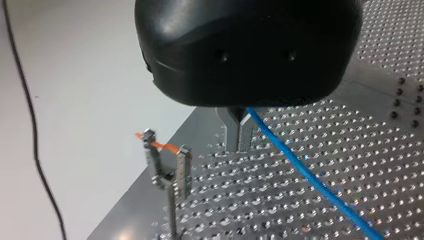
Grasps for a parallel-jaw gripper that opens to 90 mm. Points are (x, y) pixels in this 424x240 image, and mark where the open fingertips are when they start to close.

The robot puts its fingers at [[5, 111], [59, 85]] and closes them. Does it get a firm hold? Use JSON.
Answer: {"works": true}

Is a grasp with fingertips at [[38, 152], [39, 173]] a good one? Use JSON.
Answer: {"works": false, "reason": "finger_hits_object"}

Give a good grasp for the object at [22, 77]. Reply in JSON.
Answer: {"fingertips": [[19, 114], [48, 108]]}

